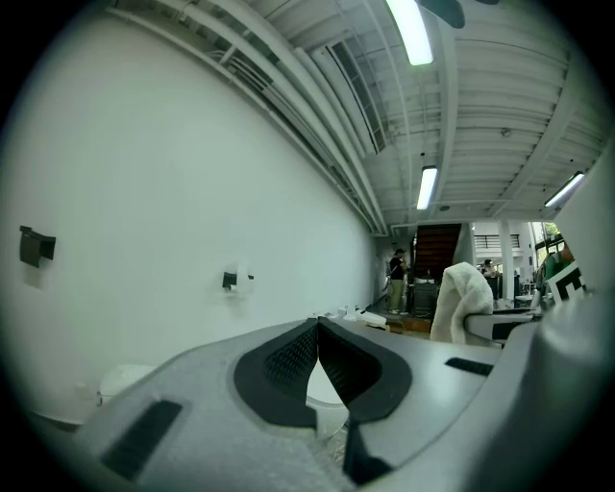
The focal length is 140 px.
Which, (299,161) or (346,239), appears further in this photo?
(346,239)

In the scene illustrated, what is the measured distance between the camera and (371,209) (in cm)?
275.0

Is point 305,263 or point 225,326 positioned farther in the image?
point 305,263

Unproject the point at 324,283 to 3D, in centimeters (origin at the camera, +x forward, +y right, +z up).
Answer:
(183.5, 17.1, -49.1)

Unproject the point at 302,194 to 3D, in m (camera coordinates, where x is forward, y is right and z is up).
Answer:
(1.499, -0.094, 0.551)

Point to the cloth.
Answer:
(462, 300)

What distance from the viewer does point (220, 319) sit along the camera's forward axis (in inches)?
30.57

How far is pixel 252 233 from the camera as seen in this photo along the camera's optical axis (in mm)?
1008

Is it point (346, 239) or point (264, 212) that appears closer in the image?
point (264, 212)

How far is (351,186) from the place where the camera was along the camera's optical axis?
2.19 metres

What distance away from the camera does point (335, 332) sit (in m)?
0.08

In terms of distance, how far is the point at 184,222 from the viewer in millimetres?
632

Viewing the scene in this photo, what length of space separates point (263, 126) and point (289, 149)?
0.36 meters

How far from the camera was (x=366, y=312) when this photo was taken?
268.7 centimetres

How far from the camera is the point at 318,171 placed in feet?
5.84

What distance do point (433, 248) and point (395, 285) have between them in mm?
1568

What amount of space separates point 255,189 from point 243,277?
0.65 metres

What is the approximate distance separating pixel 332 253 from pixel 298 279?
0.78m
